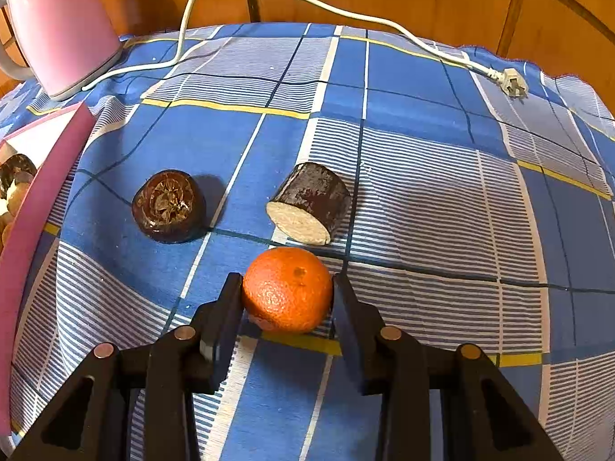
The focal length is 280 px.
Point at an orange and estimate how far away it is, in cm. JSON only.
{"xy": [287, 289], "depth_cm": 10.0}
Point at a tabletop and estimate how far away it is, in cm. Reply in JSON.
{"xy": [427, 172], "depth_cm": 16.7}
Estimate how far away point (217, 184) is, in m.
0.171
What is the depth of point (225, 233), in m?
0.151
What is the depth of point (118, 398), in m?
0.051
